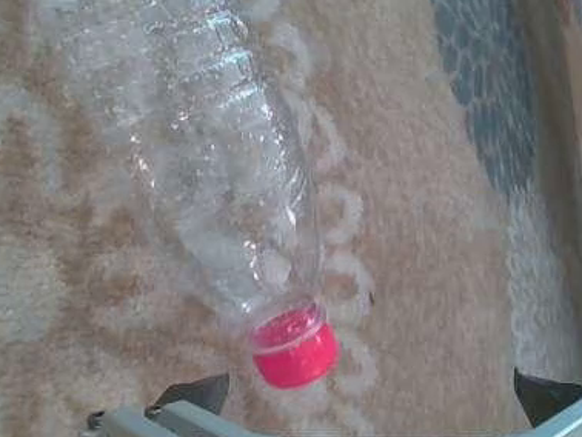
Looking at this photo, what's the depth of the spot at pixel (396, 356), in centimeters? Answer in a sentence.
Relative to the camera, the spot at pixel (396, 356) sits at a depth of 37.0 cm.
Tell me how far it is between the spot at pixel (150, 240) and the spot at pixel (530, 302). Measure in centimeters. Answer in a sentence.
In the real scene, the spot at pixel (150, 240) and the spot at pixel (530, 302) are separated by 54.3 cm, point to point.
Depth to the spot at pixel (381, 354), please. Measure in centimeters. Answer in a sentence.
The camera is separated from the spot at pixel (381, 354) by 35.3 cm.
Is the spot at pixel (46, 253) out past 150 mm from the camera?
Yes.
